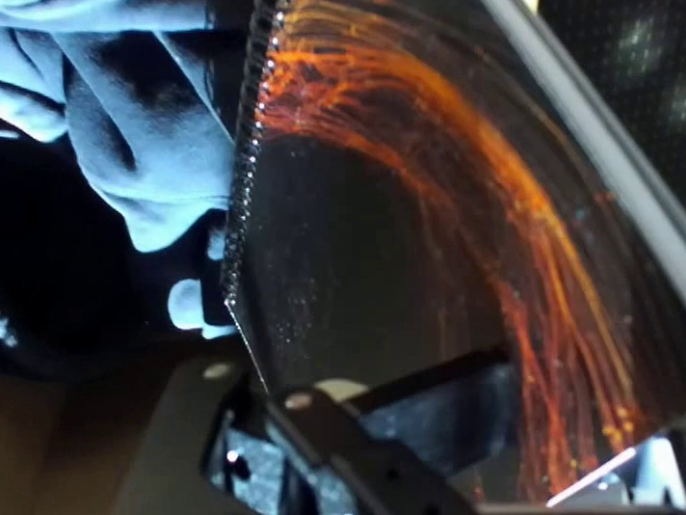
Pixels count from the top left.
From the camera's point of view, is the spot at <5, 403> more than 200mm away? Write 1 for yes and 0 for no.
1

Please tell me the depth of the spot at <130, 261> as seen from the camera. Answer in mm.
453

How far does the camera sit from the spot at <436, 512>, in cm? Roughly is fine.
9

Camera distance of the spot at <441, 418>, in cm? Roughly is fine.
12

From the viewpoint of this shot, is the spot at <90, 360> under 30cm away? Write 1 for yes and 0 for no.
0

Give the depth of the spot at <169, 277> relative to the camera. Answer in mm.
449

